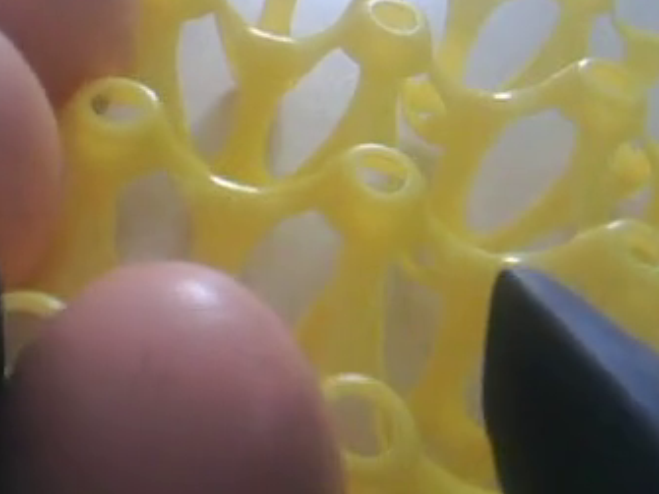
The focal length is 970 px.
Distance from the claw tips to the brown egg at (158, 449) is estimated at three centimetres.
